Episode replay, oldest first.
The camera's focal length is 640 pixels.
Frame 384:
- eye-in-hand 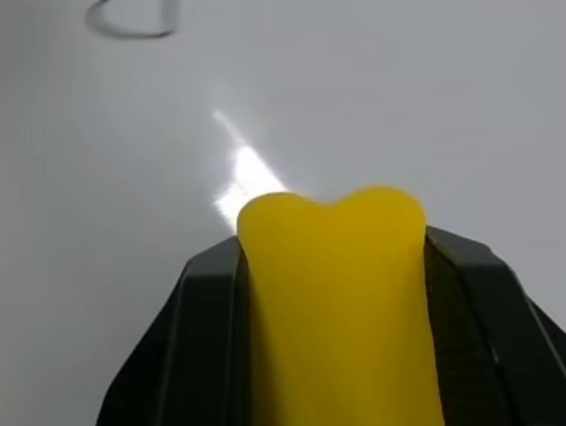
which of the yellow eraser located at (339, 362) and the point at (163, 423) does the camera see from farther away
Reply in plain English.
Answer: It's the yellow eraser located at (339, 362).
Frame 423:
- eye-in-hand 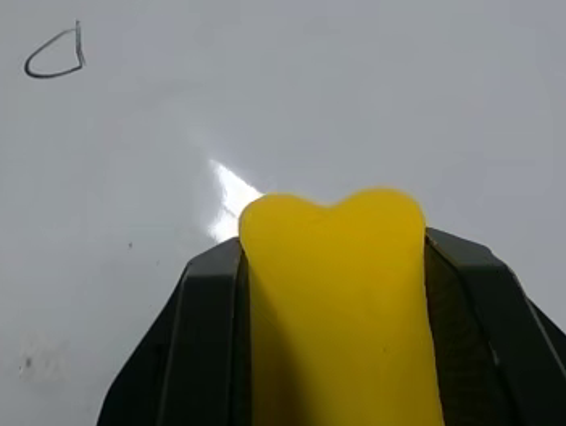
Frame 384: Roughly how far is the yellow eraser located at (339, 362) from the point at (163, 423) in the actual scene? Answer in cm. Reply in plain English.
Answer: Close to 3 centimeters.
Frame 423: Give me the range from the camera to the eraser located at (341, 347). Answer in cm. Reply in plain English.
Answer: About 9 centimeters.
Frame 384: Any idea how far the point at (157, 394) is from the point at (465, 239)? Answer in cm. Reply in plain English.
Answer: Approximately 5 centimeters.
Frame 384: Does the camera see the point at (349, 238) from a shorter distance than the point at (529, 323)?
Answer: No
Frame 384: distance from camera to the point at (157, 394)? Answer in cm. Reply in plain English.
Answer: The camera is 7 centimeters from the point at (157, 394).
